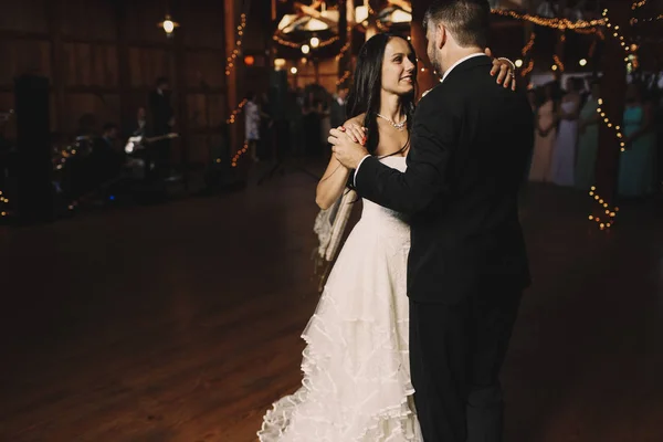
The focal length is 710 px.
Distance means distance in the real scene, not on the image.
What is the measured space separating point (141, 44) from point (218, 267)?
6974 millimetres

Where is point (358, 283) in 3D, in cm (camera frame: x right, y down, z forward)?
(8, 18, 210)

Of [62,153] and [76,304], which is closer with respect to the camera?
[76,304]

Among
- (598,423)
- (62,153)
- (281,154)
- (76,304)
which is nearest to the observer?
(598,423)

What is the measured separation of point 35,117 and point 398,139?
5609 millimetres

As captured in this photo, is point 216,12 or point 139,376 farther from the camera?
point 216,12

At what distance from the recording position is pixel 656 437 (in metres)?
2.54

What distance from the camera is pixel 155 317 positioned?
3.88m

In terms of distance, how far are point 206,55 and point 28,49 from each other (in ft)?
11.4

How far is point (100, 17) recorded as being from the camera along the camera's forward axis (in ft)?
33.8

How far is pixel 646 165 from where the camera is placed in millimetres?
8227

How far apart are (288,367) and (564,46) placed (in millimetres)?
13838

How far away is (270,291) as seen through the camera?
4.41m

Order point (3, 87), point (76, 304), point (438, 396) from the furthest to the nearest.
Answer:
point (3, 87), point (76, 304), point (438, 396)

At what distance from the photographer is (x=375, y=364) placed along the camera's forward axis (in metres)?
2.07

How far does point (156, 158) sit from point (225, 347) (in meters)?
5.95

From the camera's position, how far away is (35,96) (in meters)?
6.80

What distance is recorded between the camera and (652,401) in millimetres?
2848

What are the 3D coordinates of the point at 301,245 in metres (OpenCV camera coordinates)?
(-0.24, 0.20, 5.71)

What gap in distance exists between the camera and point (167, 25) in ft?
31.3

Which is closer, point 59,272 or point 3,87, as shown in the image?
point 59,272

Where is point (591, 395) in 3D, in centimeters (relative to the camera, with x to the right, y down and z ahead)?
(107, 72, 291)

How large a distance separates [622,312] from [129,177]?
574 centimetres
